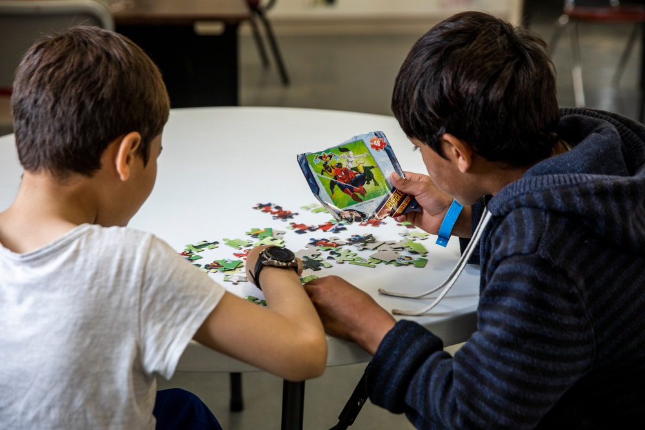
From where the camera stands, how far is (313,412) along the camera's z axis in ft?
6.59

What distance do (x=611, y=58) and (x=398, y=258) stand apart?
6441 mm

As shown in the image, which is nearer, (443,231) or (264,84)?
(443,231)

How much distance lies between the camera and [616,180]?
0.85 meters

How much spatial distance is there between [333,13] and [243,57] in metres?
1.43

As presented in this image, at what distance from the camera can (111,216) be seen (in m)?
0.96

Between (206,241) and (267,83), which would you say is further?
(267,83)

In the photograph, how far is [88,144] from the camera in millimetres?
886

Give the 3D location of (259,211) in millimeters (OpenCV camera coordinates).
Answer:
(-122, -6, 1318)

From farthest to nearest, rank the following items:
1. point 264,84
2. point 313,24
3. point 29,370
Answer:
point 313,24
point 264,84
point 29,370

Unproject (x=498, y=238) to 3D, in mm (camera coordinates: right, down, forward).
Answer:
(226, 31, 874)

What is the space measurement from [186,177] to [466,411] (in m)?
0.90

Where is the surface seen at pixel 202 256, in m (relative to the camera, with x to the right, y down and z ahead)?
(-0.20, 0.07, 1.12)

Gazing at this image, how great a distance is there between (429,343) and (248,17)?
105 inches

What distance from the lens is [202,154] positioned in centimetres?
167

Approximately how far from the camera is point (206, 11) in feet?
11.0

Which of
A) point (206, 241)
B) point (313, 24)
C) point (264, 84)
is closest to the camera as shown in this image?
point (206, 241)

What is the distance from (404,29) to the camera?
775 centimetres

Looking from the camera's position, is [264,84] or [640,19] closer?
[640,19]

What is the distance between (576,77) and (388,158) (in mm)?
4081

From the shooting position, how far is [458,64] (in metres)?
0.93

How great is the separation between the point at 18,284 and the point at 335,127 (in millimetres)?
1189

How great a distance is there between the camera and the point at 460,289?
41.8 inches
